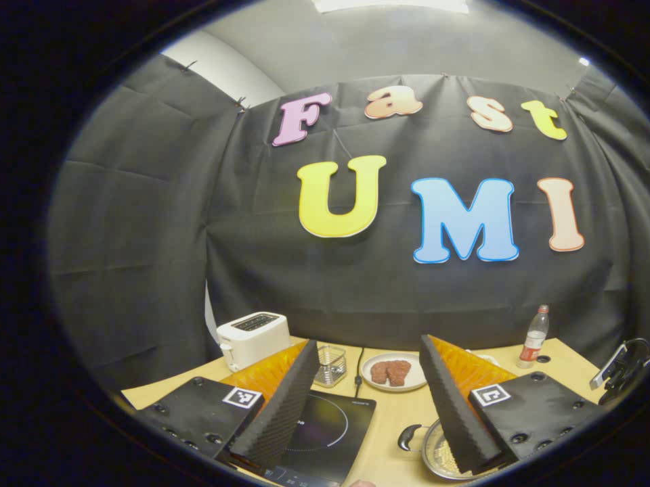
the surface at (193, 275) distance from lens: 87.1 centimeters
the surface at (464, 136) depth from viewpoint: 62.4 centimeters
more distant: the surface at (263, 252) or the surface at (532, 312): the surface at (263, 252)
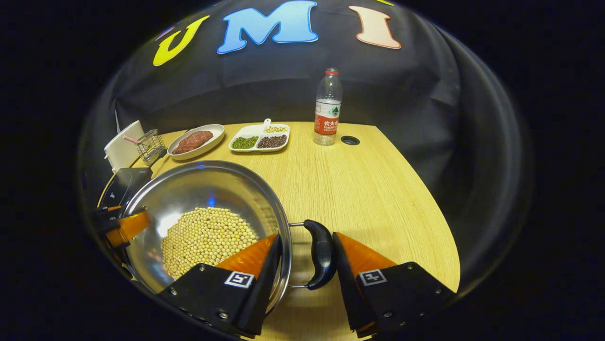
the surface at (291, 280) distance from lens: 14.1 centimeters
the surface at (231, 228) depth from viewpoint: 18.5 centimeters
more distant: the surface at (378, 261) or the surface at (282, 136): the surface at (282, 136)
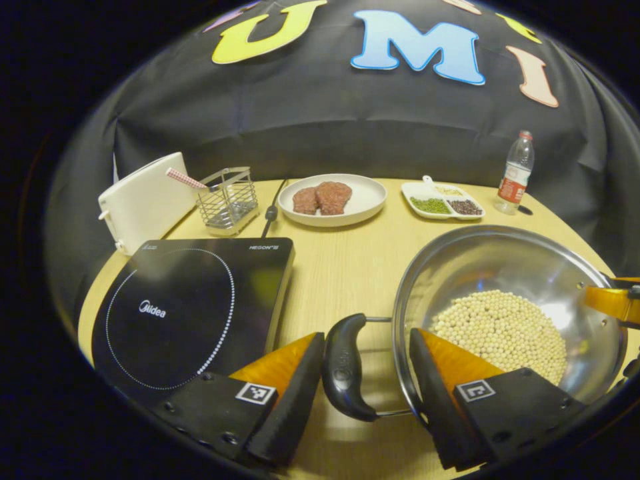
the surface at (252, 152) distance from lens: 53.6 centimeters
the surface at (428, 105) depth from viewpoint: 38.4 centimeters
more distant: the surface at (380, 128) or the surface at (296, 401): the surface at (380, 128)
